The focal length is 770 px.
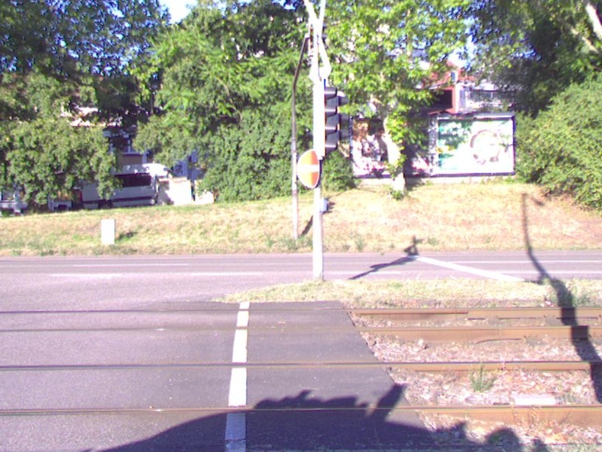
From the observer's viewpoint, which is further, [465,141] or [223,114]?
[465,141]

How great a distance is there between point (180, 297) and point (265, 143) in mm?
22605

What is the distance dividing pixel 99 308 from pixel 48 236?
59.1ft

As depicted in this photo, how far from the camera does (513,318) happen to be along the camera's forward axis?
407 inches

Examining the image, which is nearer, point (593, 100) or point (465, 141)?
point (593, 100)

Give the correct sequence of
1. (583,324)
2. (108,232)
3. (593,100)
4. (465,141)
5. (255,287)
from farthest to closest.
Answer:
(465,141), (593,100), (108,232), (255,287), (583,324)

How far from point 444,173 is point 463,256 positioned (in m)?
12.2

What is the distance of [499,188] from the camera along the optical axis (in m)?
34.9

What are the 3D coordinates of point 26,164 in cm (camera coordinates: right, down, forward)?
(-1168, -255, 3231)

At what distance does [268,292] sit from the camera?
11.9m

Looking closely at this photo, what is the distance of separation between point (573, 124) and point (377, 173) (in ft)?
32.1

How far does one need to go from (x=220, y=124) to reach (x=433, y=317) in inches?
1057

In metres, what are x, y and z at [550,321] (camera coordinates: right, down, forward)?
(3.26, 1.20, 10.28)

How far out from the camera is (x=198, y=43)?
32249mm

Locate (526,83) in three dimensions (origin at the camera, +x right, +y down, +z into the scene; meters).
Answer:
(13.57, -8.37, 46.52)

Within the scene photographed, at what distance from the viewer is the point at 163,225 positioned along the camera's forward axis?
28.1 meters

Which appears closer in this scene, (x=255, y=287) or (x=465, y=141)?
(x=255, y=287)

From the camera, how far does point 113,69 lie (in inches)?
1597

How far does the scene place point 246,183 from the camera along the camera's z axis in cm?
3522

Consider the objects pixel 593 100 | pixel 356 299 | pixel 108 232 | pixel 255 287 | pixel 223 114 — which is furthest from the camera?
pixel 223 114

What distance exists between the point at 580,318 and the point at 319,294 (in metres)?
3.60

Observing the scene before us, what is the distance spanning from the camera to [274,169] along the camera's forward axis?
115ft

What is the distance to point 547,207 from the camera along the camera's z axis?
3026cm
